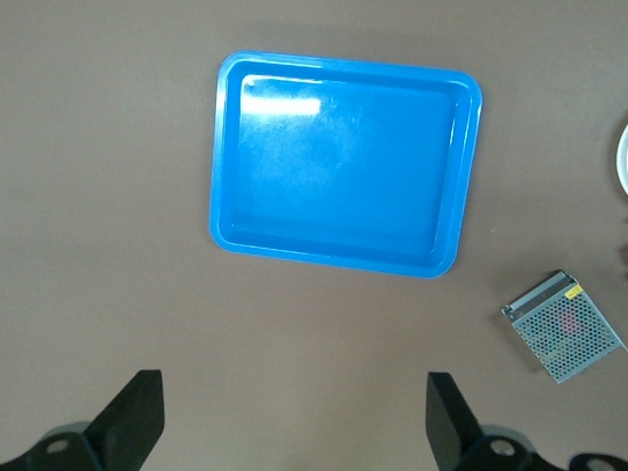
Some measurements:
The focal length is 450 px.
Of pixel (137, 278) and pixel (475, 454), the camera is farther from pixel (137, 278).
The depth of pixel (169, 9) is 0.589 metres.
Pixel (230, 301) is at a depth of 0.669 metres.
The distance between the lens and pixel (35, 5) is 0.607 metres.
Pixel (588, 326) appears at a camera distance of 0.583 metres.
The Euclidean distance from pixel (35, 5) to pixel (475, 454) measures 0.748 metres.
